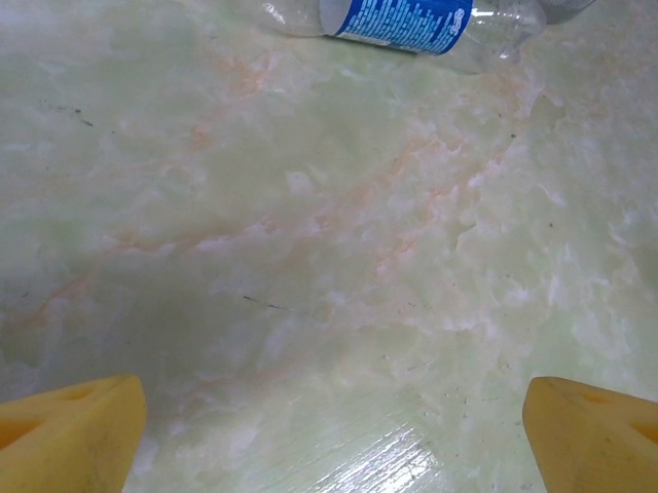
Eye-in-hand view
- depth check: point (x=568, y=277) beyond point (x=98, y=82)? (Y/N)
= Y.
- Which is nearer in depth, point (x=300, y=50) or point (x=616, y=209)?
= point (x=300, y=50)
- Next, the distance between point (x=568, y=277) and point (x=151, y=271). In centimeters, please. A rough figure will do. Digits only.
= 26
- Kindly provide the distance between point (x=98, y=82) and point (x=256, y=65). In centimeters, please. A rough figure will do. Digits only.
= 8
